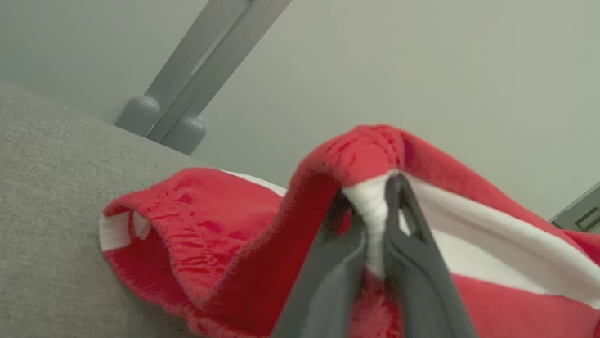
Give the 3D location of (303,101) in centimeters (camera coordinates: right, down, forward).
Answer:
(0.9, -10.8, 63.9)

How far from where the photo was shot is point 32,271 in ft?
0.60

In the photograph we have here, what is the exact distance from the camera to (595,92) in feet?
2.47

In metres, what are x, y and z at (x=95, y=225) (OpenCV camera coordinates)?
(-0.104, 0.029, 0.222)

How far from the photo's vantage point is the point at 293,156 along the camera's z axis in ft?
2.31

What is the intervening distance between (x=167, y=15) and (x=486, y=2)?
1.524ft

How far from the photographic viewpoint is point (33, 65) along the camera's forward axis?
1.747 ft

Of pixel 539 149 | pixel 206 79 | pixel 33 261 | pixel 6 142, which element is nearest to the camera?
pixel 33 261

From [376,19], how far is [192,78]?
27.6cm

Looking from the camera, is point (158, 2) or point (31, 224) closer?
point (31, 224)

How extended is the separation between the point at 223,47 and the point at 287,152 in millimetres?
212

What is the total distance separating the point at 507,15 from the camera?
0.60 meters

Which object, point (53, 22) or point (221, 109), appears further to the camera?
point (221, 109)

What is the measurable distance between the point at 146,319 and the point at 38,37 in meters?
0.46

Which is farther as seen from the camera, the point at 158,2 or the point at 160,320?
the point at 158,2

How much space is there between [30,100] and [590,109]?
3.128 ft

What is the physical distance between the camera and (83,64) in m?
0.55

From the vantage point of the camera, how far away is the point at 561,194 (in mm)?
961

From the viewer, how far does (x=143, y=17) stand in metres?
0.52

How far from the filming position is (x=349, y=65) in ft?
2.00

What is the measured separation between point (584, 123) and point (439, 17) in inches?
19.37

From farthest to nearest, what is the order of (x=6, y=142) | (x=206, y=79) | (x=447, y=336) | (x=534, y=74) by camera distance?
(x=534, y=74) > (x=206, y=79) > (x=6, y=142) > (x=447, y=336)

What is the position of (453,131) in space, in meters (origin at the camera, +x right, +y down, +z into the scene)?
(0.299, -0.074, 0.741)
